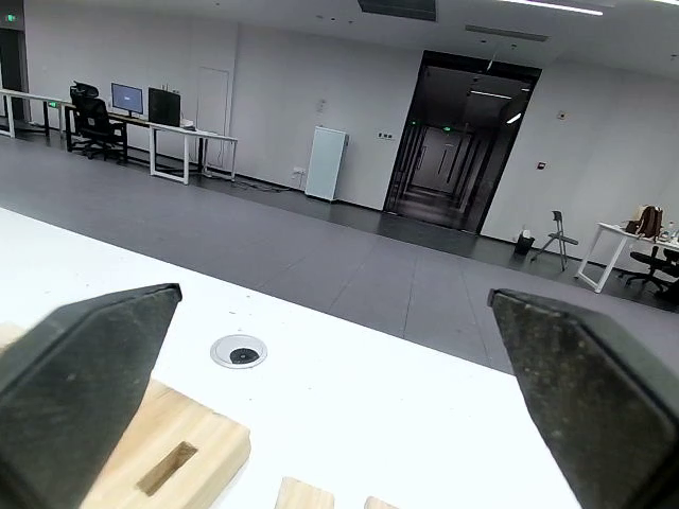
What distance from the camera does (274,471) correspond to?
23.1cm

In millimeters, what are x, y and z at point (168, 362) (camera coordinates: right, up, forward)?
(-163, -86, 310)

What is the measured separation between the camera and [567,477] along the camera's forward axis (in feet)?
0.212

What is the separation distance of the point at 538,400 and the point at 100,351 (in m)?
0.094

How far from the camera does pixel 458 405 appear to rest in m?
0.332

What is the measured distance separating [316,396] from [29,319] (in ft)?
0.988

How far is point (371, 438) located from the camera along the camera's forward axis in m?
0.273

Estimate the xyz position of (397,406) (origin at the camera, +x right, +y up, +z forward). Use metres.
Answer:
(0.058, -0.130, 0.314)

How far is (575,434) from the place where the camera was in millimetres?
62

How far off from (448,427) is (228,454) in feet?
0.652

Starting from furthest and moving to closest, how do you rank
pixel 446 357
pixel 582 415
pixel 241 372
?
1. pixel 446 357
2. pixel 241 372
3. pixel 582 415

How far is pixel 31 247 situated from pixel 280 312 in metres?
0.376

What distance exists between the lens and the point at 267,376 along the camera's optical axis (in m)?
0.317

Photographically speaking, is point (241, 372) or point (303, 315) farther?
point (303, 315)

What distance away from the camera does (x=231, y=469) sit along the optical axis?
0.214 meters

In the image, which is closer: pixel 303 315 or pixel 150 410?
pixel 150 410

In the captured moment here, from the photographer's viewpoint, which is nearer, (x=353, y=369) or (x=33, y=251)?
(x=353, y=369)

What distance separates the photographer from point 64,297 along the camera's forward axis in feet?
1.219

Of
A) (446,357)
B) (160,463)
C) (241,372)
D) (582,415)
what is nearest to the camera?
(582,415)

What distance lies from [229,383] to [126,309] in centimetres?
25.4

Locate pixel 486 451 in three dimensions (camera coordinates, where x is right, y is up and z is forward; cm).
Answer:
(13.1, -15.7, 28.4)

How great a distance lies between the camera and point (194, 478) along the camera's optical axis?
0.190 m

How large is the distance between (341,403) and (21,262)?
457mm
